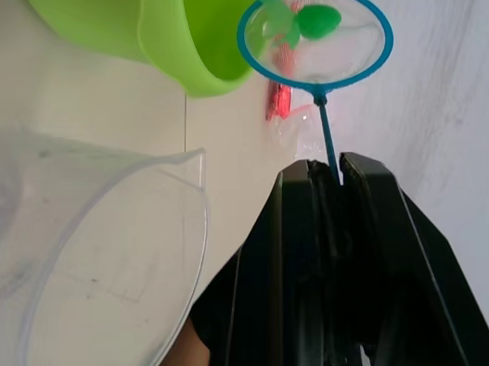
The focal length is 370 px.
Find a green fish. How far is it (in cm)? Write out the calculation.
Pixel: (318, 21)
Edge pixels: (266, 18), (332, 31)
Apparent span = √((332 - 266)² + (31 - 18)²) = 67 px
Actual span ≈ 3.3 cm
Distance = focal length · actual span / apparent span = 370 · 3.3 / 67 = 18.2 cm
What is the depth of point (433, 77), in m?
0.693
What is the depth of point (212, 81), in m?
0.181
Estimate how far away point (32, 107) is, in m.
0.197
